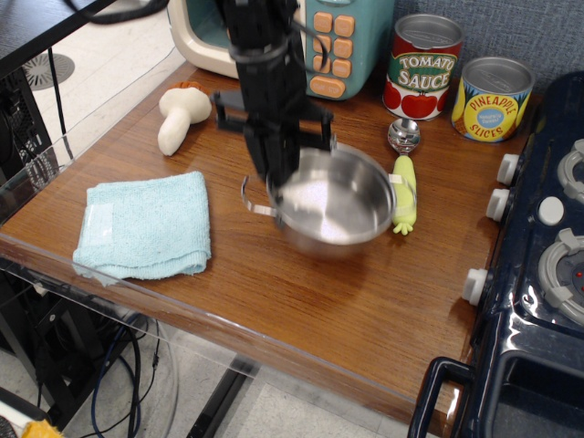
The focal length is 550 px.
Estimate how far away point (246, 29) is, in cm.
35.4
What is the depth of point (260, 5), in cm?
34.1
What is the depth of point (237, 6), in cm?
34.5
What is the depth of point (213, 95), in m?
0.42
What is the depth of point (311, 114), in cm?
37.8
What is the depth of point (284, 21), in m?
0.35
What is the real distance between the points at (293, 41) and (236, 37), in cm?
4.4
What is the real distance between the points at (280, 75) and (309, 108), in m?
0.03
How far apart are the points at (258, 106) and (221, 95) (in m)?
0.04
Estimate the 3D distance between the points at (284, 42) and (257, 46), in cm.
1.8
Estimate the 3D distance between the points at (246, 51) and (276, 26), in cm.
2.5
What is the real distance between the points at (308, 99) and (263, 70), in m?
0.04
